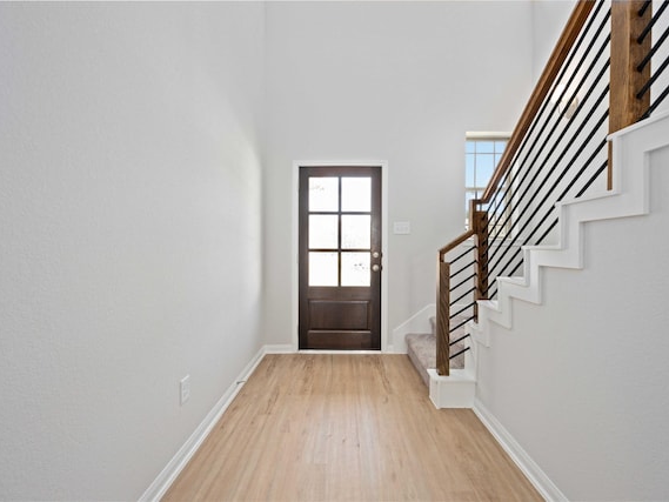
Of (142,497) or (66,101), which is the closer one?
(66,101)

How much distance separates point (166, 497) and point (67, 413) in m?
0.76

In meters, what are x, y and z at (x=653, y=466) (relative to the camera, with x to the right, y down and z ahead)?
(0.93, 0.63, 1.00)

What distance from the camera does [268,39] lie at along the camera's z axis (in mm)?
3561

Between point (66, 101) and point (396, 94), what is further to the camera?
point (396, 94)

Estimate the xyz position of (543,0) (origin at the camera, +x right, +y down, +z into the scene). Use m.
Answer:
(2.02, -2.42, 3.32)

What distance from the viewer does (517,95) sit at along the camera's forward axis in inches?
138

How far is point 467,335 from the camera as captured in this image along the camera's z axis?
7.72ft

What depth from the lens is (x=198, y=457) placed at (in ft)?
5.84

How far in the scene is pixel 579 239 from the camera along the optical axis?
1287 mm

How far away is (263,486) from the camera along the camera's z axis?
1.57 m

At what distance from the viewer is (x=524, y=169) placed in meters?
3.61

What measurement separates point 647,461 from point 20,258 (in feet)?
6.01

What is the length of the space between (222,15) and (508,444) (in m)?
3.13

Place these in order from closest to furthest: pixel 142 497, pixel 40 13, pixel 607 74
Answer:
1. pixel 40 13
2. pixel 142 497
3. pixel 607 74

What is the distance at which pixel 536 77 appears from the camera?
3.44 meters

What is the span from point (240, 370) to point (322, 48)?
10.4ft

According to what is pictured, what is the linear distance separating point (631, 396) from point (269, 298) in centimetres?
301

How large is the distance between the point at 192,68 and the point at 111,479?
6.10 ft

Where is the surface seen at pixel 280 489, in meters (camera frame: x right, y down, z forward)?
(-0.24, 1.05, 1.55)

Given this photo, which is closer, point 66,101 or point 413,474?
point 66,101

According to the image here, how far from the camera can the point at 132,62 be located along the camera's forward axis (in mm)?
1343

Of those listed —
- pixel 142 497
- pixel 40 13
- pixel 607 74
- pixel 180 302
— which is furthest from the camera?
pixel 607 74
